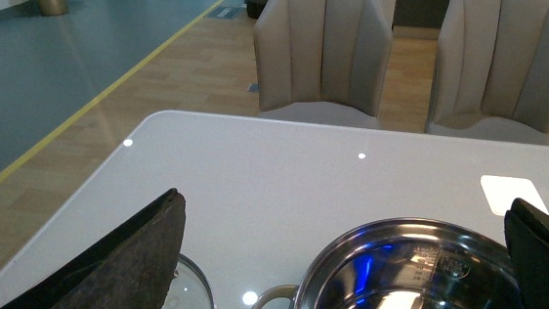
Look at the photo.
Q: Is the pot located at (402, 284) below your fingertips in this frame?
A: yes
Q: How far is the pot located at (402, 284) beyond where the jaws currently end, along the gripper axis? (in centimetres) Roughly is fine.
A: approximately 18 cm
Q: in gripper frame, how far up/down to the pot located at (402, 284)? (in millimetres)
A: 266 mm down
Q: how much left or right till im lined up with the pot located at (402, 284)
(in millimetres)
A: 87 mm right
